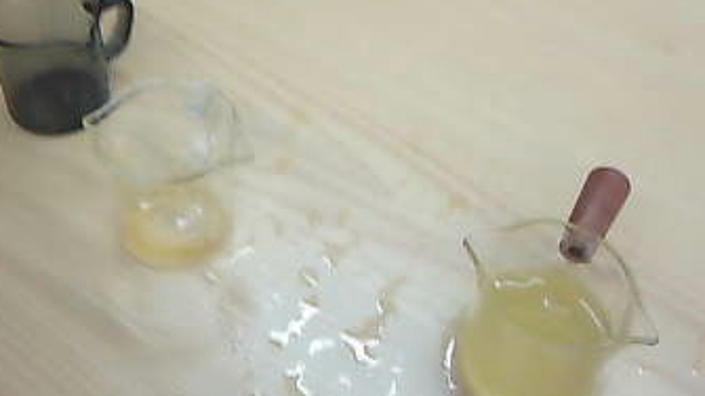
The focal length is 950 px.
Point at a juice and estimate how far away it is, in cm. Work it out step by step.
Position in the image: (533, 346)
Edge pixels: (457, 348), (607, 348)
Apparent span = 607 - 457 = 150 px
Physical span ~ 5.9 cm
Depth = focal length * physical span / apparent span = 950 * 5.9 / 150 = 37.4 cm
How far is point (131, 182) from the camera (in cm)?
45.1
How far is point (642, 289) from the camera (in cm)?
42.7
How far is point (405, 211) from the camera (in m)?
0.45
